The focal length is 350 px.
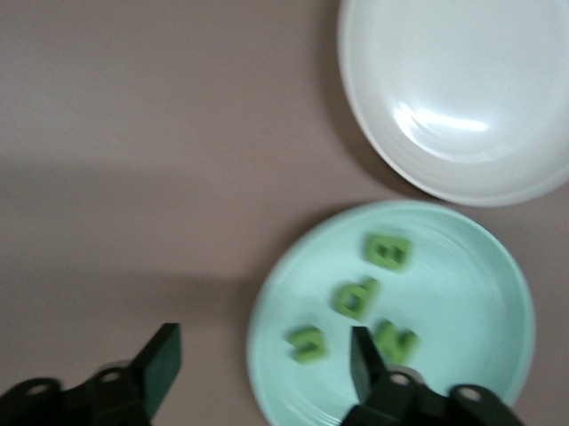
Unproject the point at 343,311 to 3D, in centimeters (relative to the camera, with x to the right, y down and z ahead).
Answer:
(4.0, 6.7, 24.3)

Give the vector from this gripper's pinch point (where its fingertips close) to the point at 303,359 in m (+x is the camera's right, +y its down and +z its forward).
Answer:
(0.022, 0.039, 0.079)

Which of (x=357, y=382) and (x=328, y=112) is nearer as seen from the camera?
(x=357, y=382)

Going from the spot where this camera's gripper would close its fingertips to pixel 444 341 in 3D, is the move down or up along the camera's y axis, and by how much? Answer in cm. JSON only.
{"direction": "down", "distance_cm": 3.3}

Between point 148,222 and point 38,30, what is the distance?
13.1 centimetres

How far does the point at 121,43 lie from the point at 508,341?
346mm

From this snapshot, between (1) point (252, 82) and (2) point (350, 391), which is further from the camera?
(2) point (350, 391)

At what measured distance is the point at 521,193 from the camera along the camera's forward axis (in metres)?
0.252

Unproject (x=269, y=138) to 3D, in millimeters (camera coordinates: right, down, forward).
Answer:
(-12, -53, 232)

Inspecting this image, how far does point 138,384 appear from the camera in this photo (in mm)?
114

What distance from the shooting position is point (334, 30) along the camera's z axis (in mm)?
230

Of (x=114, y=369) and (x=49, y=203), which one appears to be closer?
(x=114, y=369)

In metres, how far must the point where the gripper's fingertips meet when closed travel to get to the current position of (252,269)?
0.083

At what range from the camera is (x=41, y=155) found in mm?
214

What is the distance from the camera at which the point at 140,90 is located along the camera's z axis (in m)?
0.217

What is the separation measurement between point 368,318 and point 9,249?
244mm

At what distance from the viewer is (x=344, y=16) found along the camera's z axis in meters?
0.221

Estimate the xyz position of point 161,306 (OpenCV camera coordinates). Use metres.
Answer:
(-0.087, 0.062, 0.236)

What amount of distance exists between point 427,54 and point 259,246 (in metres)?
0.178

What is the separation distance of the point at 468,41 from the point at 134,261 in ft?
0.909

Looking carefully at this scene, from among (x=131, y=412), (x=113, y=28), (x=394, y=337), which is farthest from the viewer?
(x=394, y=337)

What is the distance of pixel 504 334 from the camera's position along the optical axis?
0.867ft

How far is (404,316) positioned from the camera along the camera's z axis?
25.4cm

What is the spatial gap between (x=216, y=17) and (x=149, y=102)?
69 mm

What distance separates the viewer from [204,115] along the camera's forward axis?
22.5cm

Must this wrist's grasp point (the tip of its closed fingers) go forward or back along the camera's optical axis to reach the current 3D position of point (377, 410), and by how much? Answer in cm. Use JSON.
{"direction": "back", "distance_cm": 7.6}

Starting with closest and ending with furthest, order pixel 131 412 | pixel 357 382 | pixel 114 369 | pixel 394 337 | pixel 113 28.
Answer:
pixel 131 412 → pixel 114 369 → pixel 357 382 → pixel 113 28 → pixel 394 337
